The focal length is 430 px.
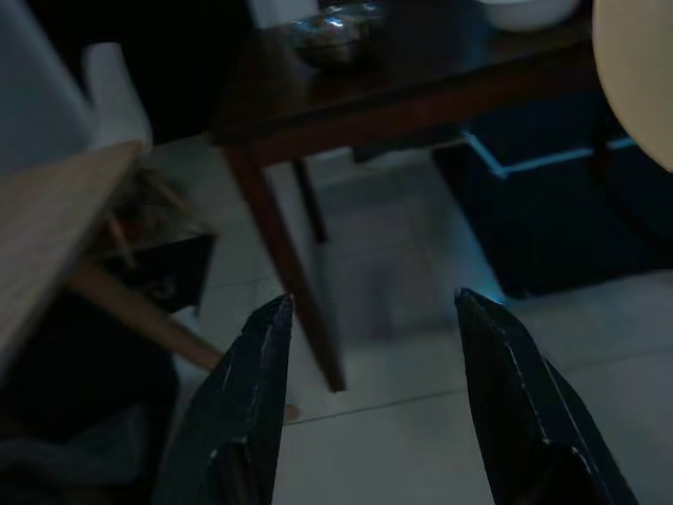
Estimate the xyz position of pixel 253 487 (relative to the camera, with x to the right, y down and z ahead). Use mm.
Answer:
(-14, 38, 69)

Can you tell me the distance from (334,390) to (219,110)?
629 millimetres

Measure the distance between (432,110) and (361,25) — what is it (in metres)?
0.170

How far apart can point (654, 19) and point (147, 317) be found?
0.725 metres

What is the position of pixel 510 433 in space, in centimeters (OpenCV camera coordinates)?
(3.1, 3.3, 7.7)

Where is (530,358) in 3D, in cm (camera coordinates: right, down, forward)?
(3.5, 2.0, 7.9)

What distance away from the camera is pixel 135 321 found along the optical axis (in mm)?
699

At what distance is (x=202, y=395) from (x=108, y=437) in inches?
37.66

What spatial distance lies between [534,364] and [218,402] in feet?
0.185

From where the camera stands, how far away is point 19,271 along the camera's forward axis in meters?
0.445

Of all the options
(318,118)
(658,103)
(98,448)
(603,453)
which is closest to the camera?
(603,453)

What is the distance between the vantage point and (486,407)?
0.290 feet

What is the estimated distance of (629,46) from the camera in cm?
18.9

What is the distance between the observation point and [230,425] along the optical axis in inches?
2.69

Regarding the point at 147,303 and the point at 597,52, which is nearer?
the point at 597,52

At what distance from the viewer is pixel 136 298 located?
691 millimetres

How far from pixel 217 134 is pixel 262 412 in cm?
56.8

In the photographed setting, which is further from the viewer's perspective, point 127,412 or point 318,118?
point 127,412

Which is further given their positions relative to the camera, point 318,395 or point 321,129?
point 318,395

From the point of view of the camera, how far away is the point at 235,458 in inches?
2.60

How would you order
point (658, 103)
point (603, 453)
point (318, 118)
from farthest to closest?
point (318, 118) → point (658, 103) → point (603, 453)

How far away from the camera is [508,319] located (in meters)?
0.089

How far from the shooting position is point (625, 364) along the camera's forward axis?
0.864 m
